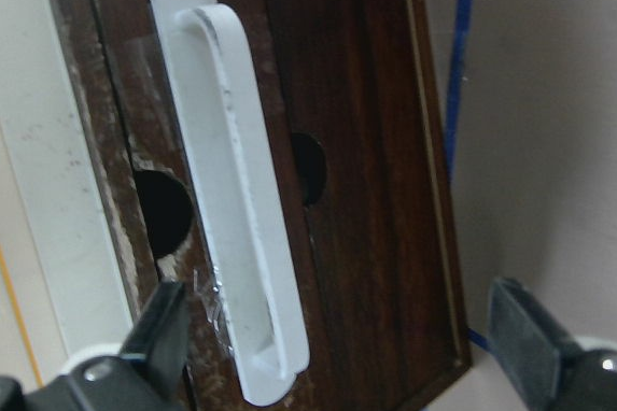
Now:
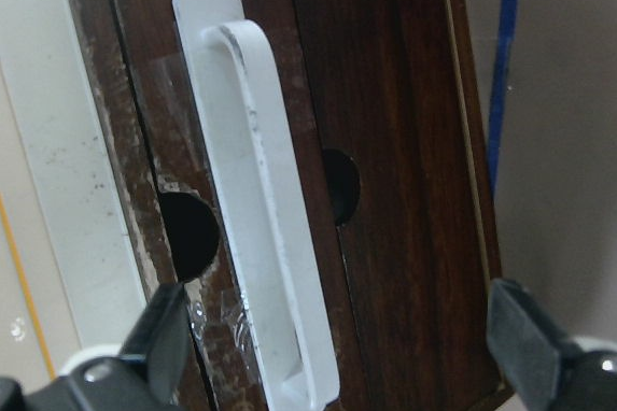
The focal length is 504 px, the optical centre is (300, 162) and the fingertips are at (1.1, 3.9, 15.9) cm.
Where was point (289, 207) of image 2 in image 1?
[262, 183]
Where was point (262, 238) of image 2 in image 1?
[234, 215]
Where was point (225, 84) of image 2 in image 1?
[199, 66]
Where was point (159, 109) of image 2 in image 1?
[134, 88]
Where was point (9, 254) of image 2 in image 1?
out of view
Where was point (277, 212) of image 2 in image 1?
[250, 188]
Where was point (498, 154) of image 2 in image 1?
[454, 141]
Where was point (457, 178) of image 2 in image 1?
[416, 163]
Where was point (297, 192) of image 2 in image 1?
[270, 170]
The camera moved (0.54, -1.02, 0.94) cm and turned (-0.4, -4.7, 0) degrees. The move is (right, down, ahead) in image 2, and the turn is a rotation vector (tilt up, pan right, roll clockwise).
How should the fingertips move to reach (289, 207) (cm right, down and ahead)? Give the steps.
Same point in image 1: (262, 183)
Lens distortion: small
With the camera's turn undone = (262, 183) rotated by (0.4, 4.7, 0) degrees = (303, 179)
Parallax in y = 179 - 207 = -28 px
Pixels from centre = 179 - 162 = 17 px
Depth = (focal length · move down - pixels from centre · move ahead) / parallax = (504 · (-1.02) - 17 · 0.94) / (-28) = (-514.08 - 15.98) / (-28) = -530.06 / (-28) = 18.9 cm
Right of the camera = (x - centre x) · depth / focal length = (289 - 300) · 18.9 / 504 = -0.4 cm
Down from the camera = (y - centre y) · depth / focal length = (207 - 162) · 18.9 / 504 = 1.7 cm
From the fingertips = (right, down, depth) - fingertips = (-0.4, 1.7, 18.9) - (1.1, 3.9, 15.9) = (-1.5, -2.2, 3.0) cm
Between the fingers? no
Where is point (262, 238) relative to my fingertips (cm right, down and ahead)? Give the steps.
Same point in image 1: (234, 215)
Lens distortion: small
With the camera's turn undone = (234, 215) rotated by (0.4, 4.7, 0) degrees = (276, 211)
Parallax in y = 211 - 238 = -27 px
Pixels from centre = 211 - 162 = 49 px
Depth = (focal length · move down - pixels from centre · move ahead) / parallax = (504 · (-1.02) - 49 · 0.94) / (-27) = (-514.08 - 46.06) / (-27) = -560.14 / (-27) = 20.7 cm
Right of the camera = (x - centre x) · depth / focal length = (262 - 300) · 20.7 / 504 = -1.6 cm
Down from the camera = (y - centre y) · depth / focal length = (238 - 162) · 20.7 / 504 = 3.1 cm
From the fingertips = (right, down, depth) - fingertips = (-1.6, 3.1, 20.7) - (1.1, 3.9, 15.9) = (-2.7, -0.8, 4.8) cm
Between the fingers? no
